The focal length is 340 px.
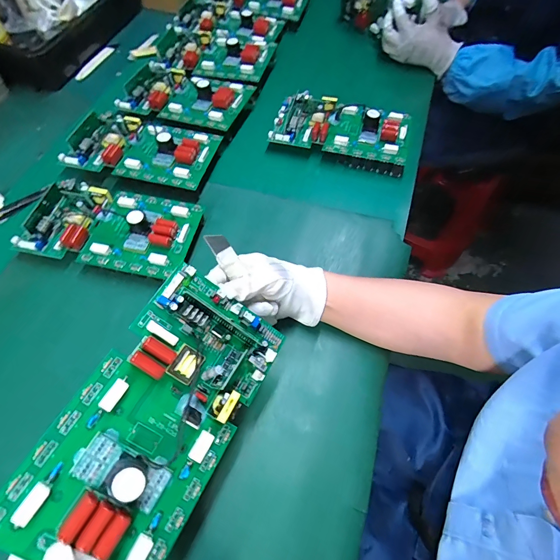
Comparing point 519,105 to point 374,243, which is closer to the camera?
point 374,243

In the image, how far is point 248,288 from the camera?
0.338 m

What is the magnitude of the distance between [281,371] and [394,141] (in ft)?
1.361

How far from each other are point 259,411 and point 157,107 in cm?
52.1

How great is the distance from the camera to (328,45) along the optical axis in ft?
2.779

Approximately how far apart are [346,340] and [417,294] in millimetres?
100

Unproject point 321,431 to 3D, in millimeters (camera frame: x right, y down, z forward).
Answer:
(45, 165, 374)

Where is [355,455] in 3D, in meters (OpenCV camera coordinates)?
(0.079, 0.184, 0.362)

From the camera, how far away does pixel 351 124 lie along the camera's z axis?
58.7 cm

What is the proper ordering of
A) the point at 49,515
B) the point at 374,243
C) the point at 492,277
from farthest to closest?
the point at 492,277 > the point at 374,243 > the point at 49,515

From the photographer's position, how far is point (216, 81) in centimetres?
63.4

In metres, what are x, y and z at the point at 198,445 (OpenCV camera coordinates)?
(-0.067, 0.136, 0.283)

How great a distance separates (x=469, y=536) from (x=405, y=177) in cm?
47.8

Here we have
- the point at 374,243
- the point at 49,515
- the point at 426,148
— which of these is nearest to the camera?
the point at 49,515

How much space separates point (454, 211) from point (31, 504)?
4.683 ft

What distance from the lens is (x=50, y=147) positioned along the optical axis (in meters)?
0.588

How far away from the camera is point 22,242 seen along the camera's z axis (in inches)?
17.68

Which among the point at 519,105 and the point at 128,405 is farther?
the point at 519,105

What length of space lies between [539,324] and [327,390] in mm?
217

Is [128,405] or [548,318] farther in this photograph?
[548,318]

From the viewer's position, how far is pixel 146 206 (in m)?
0.484

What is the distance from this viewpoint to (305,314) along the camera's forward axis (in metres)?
0.406

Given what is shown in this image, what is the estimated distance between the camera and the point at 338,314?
40.0 centimetres
